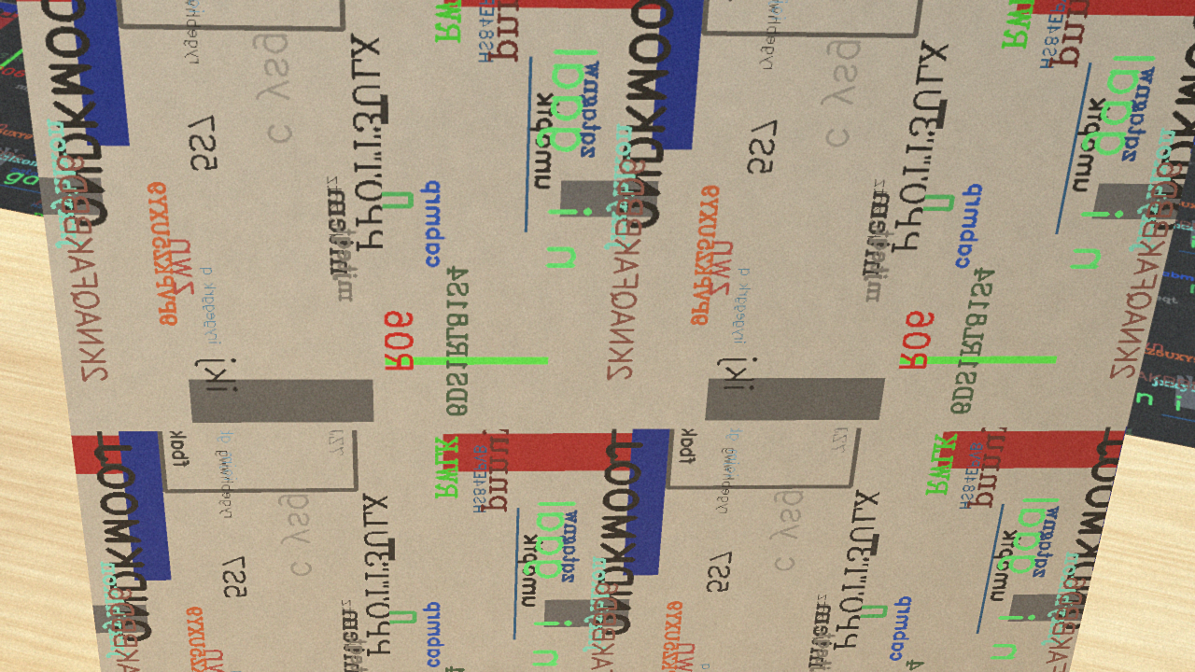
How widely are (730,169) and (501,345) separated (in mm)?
45

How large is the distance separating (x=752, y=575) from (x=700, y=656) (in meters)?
0.02

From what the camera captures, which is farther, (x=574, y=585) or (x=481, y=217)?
(x=574, y=585)

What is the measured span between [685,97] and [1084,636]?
22.3 centimetres

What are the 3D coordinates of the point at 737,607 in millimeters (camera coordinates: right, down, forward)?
(23, 46, 334)

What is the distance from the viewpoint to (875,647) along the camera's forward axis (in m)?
0.34

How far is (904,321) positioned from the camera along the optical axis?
30.4cm

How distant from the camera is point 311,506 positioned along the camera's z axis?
31.6 cm

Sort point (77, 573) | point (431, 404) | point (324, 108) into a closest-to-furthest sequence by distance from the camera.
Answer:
1. point (324, 108)
2. point (431, 404)
3. point (77, 573)

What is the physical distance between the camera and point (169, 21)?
269 mm

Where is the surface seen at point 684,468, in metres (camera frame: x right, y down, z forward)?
(0.014, 0.021, 0.317)

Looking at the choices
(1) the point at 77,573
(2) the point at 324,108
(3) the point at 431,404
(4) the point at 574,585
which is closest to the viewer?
(2) the point at 324,108

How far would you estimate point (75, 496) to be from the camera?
1.573ft

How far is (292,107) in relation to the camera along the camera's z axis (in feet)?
0.91

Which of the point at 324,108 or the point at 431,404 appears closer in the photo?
the point at 324,108

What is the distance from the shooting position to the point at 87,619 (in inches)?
17.44

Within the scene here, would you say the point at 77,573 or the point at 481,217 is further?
the point at 77,573

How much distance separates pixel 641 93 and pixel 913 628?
11.4 centimetres

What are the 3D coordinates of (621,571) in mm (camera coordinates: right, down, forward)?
(4, 39, 328)

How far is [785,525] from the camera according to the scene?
325 mm

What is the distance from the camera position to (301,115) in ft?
0.91

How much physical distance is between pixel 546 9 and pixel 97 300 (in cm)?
8.0
